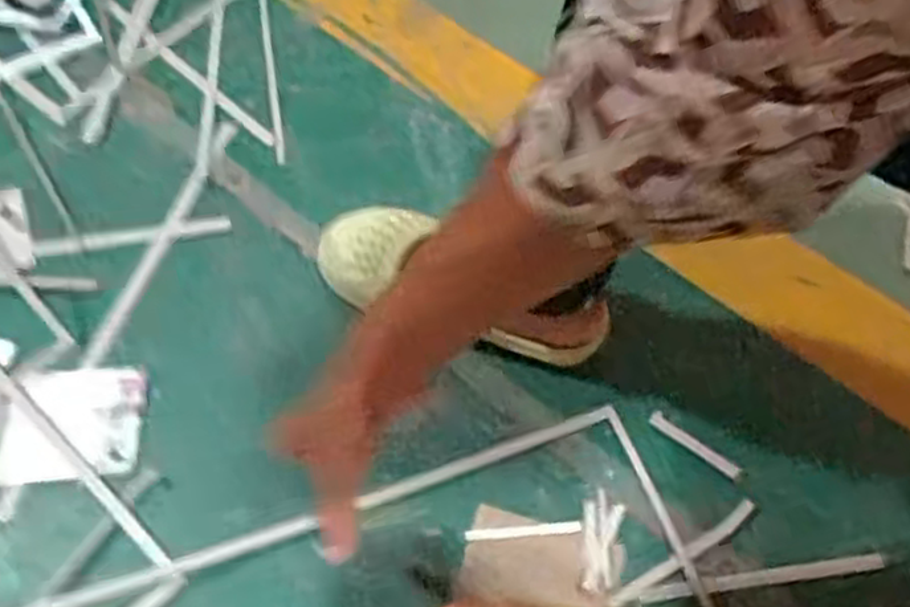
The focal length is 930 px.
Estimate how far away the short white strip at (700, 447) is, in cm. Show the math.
Edges: (649, 415), (741, 479)
Physical size ~ 8.8 cm
Size in pixels = sqrt((741 - 649)**2 + (479 - 415)**2) = 112 px
Depth = focal length * physical size / size in pixels = 930 * 8.8 / 112 = 73.1 cm
